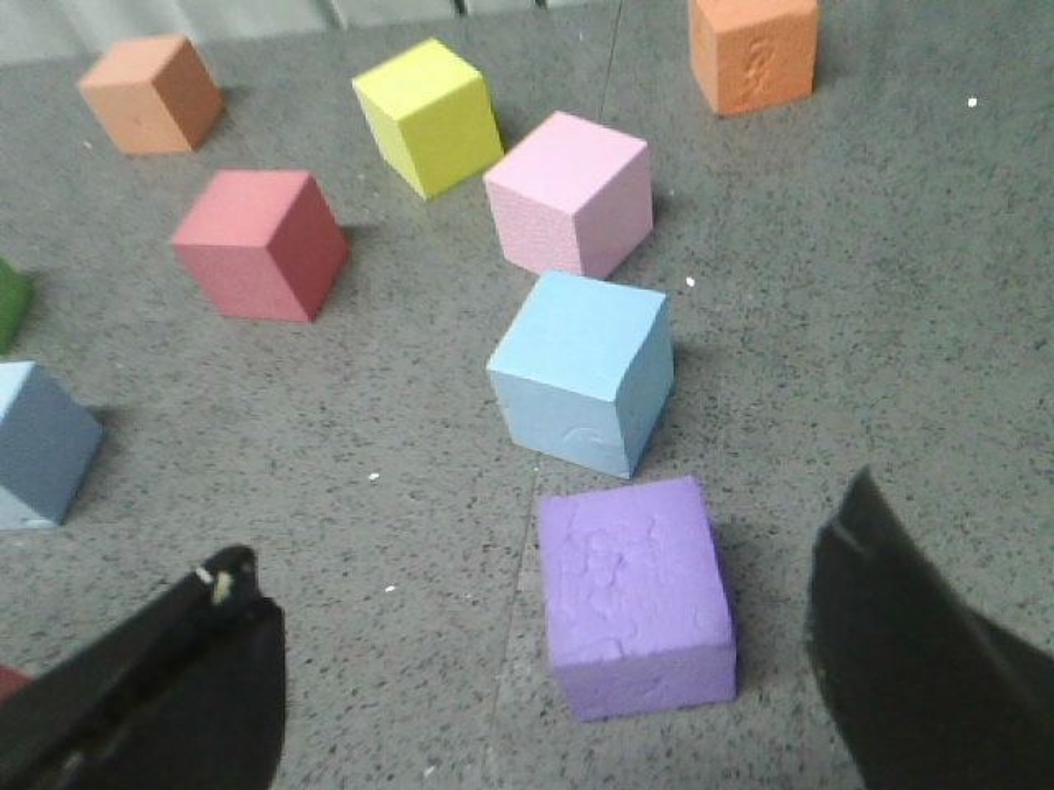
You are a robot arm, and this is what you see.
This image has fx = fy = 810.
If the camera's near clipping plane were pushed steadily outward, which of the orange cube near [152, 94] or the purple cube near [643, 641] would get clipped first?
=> the purple cube
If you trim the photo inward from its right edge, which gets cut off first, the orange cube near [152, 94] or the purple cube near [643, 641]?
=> the purple cube
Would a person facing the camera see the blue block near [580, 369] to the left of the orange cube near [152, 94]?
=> yes
